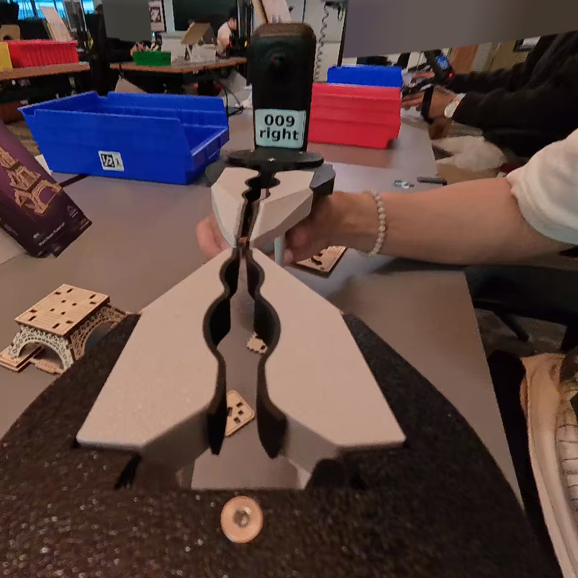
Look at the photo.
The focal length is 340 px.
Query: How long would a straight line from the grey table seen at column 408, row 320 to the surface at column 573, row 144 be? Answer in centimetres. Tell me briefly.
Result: About 20.8 centimeters apart.
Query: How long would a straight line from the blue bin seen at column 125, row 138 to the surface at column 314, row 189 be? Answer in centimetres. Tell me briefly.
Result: About 43.7 centimeters apart.
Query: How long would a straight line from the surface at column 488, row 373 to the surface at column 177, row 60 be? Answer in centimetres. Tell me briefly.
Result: About 393.2 centimeters apart.
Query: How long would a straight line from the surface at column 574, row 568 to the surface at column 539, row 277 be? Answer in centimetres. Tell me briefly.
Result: About 29.0 centimeters apart.
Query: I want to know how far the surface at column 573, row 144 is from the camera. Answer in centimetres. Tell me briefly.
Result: Close to 33.0 centimeters.
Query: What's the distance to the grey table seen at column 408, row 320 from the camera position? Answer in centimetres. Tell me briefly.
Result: Somewhere near 31.7 centimeters.
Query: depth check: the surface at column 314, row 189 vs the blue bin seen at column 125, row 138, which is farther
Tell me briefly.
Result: The blue bin seen at column 125, row 138 is further.
